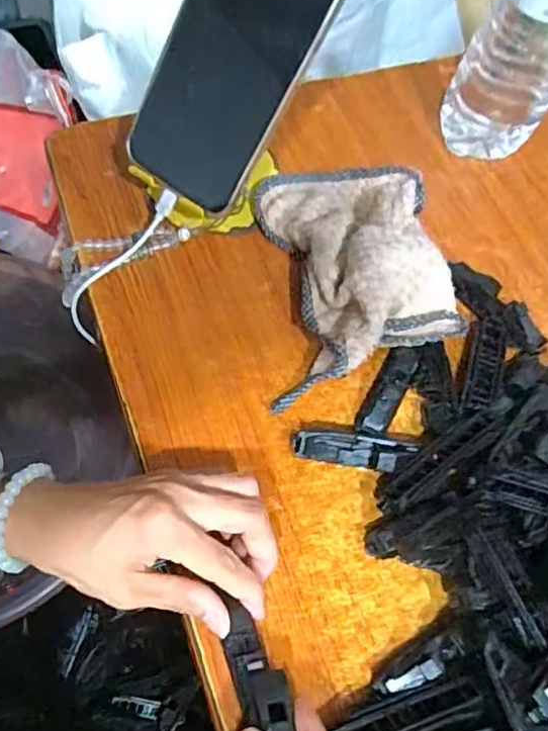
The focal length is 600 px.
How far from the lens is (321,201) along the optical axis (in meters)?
0.437

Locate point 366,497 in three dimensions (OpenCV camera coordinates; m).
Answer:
(0.050, 0.079, 0.349)

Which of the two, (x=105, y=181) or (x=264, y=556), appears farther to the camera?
(x=105, y=181)

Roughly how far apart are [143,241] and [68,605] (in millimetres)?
387

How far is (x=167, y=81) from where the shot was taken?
38.2 cm

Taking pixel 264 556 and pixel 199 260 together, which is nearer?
pixel 264 556

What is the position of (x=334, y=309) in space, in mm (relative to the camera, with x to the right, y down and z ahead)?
(32, -30, 386)

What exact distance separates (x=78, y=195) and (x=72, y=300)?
86 millimetres

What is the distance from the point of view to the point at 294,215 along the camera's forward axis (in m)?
0.433

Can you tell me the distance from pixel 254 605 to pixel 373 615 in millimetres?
70

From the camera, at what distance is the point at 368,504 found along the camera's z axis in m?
0.347

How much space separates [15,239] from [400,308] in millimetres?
577

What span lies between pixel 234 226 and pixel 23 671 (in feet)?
1.529

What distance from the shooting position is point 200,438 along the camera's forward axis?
0.349 metres

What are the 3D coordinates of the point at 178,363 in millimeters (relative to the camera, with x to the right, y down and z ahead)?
(-63, 2, 372)

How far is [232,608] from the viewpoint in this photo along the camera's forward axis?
11.06 inches

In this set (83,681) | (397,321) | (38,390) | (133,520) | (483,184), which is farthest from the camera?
(38,390)

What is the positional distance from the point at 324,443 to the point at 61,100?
50.9 centimetres

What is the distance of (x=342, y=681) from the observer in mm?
294

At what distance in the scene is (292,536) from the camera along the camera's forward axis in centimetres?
32.8

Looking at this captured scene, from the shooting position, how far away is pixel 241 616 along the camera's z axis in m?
0.282

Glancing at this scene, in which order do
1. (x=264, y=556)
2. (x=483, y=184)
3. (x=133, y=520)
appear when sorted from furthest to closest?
(x=483, y=184) → (x=264, y=556) → (x=133, y=520)

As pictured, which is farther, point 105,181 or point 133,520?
point 105,181
